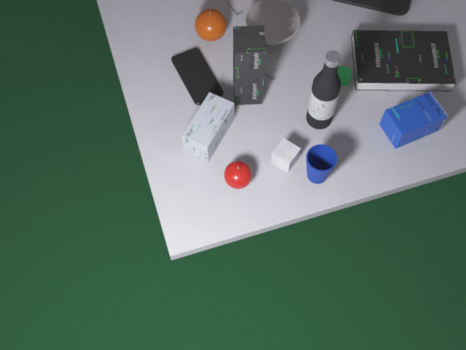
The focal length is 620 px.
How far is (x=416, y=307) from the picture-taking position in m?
2.00

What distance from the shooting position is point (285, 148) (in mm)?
1353

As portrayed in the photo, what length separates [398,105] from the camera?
4.529 ft

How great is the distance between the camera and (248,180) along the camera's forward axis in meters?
1.33

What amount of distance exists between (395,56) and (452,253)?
2.882 ft

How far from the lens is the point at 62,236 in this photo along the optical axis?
2.11 m

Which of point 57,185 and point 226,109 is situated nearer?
point 226,109

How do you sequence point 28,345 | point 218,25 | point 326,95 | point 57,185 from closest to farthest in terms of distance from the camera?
1. point 326,95
2. point 218,25
3. point 28,345
4. point 57,185

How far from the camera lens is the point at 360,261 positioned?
6.780 ft

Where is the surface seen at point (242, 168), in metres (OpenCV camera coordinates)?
(0.019, -0.015, 1.320)

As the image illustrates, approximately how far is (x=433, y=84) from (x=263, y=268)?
87.7cm

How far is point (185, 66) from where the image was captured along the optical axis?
1496mm

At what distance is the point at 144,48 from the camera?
153.1 cm

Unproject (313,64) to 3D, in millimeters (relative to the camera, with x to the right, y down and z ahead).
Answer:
(195, -267, 1509)

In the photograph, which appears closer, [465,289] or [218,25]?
[218,25]

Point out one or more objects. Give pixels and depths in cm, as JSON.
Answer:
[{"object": "box", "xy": [248, 64], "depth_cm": 131.8}]

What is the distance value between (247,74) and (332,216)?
0.92 meters

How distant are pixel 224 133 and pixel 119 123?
98.6cm
